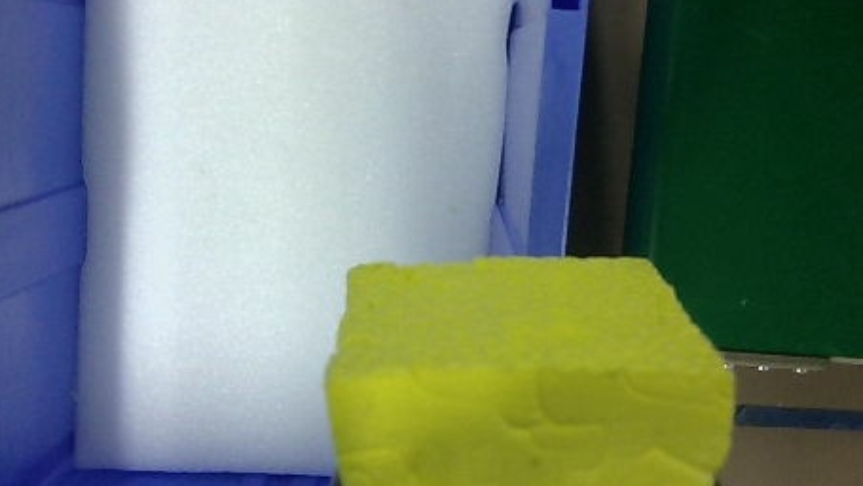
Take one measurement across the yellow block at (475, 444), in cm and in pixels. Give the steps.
Real size ≈ 5.5 cm
Endpoints: (336, 444), (727, 444)
Apparent size = 727 - 336 = 391 px
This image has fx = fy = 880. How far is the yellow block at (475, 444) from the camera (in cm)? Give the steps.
Distance = focal length × real size / apparent size = 880 × 5.5 / 391 = 12.4 cm
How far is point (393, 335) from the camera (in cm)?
13.1
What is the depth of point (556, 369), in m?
0.121
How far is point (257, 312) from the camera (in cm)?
36.6
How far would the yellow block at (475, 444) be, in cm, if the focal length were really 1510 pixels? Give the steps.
Distance = focal length × real size / apparent size = 1510 × 5.5 / 391 = 21.2 cm
